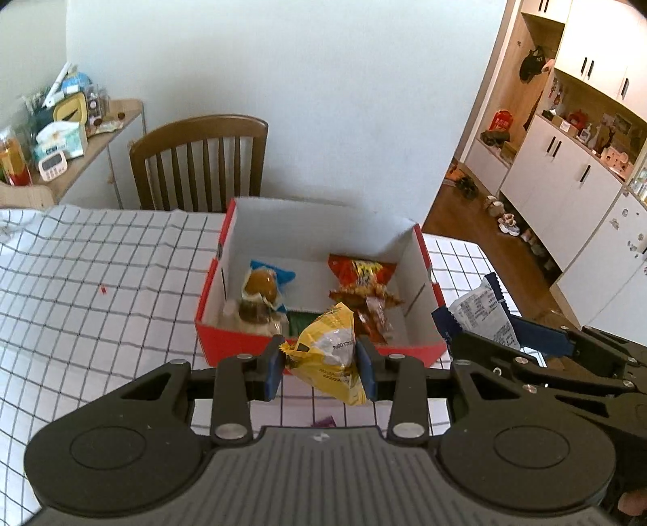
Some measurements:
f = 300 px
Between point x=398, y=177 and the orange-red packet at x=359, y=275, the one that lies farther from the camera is point x=398, y=177.
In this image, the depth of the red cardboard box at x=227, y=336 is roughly 279 millimeters.
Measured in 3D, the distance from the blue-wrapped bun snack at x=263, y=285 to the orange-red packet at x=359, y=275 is 139 millimeters.
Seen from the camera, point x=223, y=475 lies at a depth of 45 millimeters.
